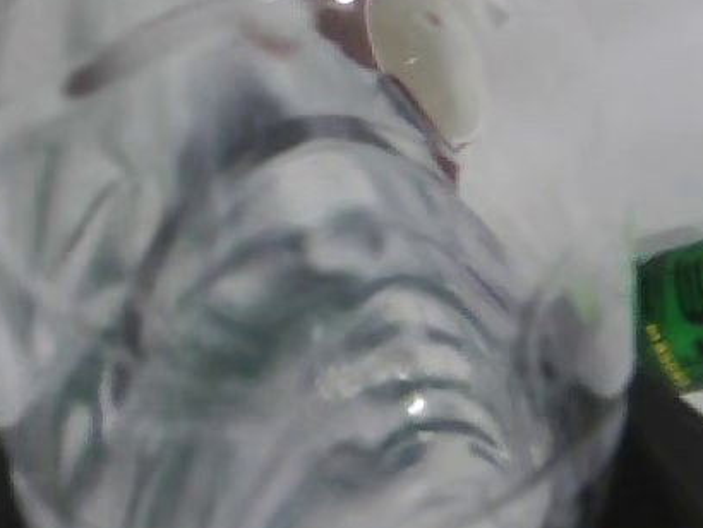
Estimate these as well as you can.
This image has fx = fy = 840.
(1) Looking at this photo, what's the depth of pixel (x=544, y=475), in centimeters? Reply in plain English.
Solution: The photo places pixel (x=544, y=475) at a depth of 11.2 cm.
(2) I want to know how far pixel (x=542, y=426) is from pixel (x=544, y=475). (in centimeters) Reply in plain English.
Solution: The actual distance between pixel (x=542, y=426) and pixel (x=544, y=475) is close to 0.7 cm.
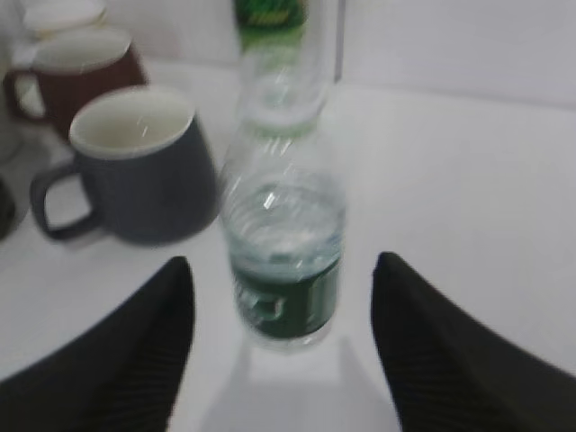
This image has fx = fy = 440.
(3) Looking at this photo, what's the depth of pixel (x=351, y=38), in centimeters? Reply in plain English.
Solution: The photo places pixel (x=351, y=38) at a depth of 47.5 cm.
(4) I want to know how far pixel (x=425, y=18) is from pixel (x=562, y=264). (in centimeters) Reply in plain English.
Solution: The actual distance between pixel (x=425, y=18) and pixel (x=562, y=264) is close to 27.8 cm.
